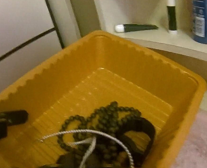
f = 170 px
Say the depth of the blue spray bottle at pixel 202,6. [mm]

221 mm.

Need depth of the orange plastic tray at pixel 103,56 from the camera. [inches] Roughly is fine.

13 in.

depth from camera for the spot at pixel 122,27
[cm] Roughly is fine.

33 cm.

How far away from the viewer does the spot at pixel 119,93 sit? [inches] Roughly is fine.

12 in.

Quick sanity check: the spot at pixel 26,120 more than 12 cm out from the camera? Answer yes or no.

Yes.

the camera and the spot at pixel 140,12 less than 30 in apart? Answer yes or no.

Yes.

